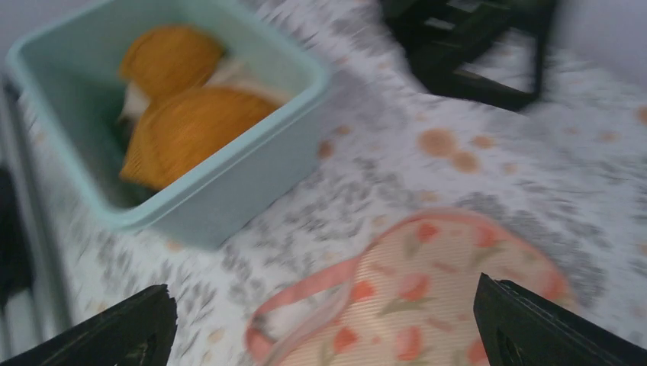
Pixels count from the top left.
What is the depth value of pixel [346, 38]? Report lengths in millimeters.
520

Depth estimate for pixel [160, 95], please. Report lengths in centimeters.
34.6

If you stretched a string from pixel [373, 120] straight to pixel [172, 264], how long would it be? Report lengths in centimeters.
29.8

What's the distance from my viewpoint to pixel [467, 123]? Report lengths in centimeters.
41.7

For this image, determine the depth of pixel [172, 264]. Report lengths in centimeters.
35.9

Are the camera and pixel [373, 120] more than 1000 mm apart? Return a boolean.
False

